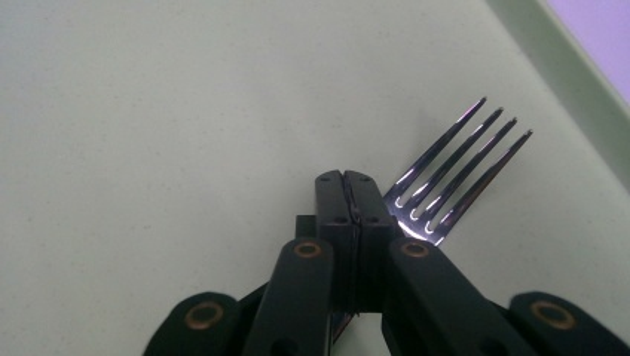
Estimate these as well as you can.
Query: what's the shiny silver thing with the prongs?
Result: It's a metal fork.
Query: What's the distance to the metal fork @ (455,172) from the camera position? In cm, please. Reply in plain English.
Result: 11.7 cm or so.
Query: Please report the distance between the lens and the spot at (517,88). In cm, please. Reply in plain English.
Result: The depth is 12.3 cm.
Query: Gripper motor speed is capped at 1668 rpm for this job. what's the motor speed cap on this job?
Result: 1668 rpm
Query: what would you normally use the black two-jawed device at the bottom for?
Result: Gripping and picking things up
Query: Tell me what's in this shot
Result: A black two-fingered gripper is over a metal fork lying on a pale, speckled surface, with a patch of purple in the top right corner.
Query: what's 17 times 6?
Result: 17 times 6 is 102.
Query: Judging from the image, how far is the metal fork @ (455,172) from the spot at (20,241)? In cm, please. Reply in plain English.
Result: That's roughly 15.8 cm.
